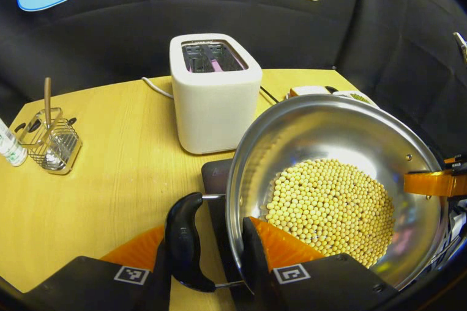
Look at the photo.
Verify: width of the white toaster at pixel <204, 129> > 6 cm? yep
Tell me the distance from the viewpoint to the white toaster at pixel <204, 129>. about 28.8 cm
